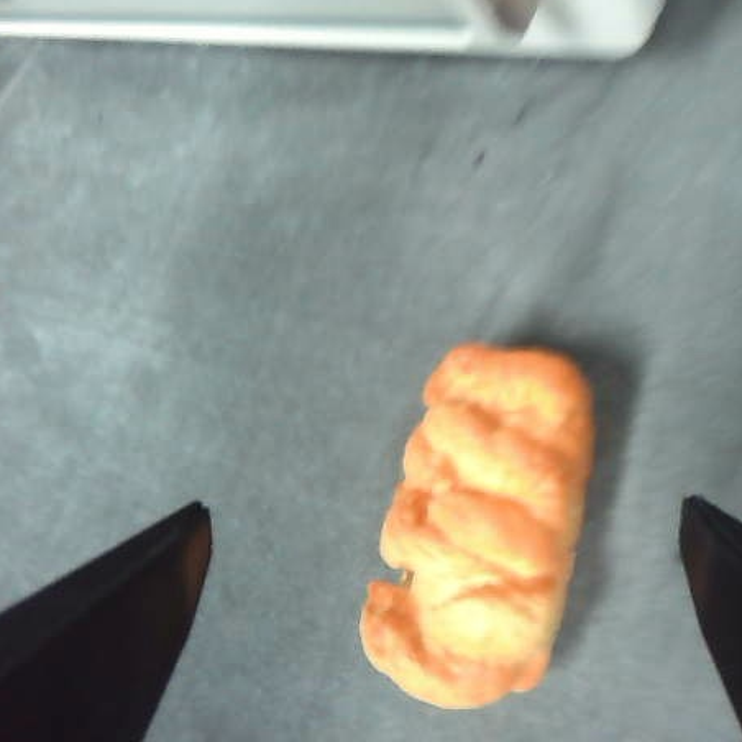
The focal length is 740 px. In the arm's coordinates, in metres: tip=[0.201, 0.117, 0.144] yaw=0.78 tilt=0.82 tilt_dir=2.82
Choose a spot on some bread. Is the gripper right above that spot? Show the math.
Bread: pixel (486, 521)
Going straight down, the gripper lands at: (620, 563)
Offset right in the image ~ -0.026 m
Offset up in the image ~ 0.009 m
Image right, in the arm's axes = (cos(yaw), sin(yaw)) = (cos(0.78), sin(0.78)) = (0.711, 0.703)
Image up, in the arm's axes = (-sin(yaw), cos(yaw)) = (-0.703, 0.711)
Move = offset right * image right + offset up * image up = -0.026 * (0.711, 0.703) + 0.009 * (-0.703, 0.711) = (-0.025, -0.012) m
Goal = tip + move = (0.201, 0.117) + (-0.025, -0.012) = (0.176, 0.105) m
Length of the move = sqrt((-0.025)**2 + (-0.012)**2) = 0.028 m
Lined up (within 0.02 m)? 0.028 >= 0.02, so no
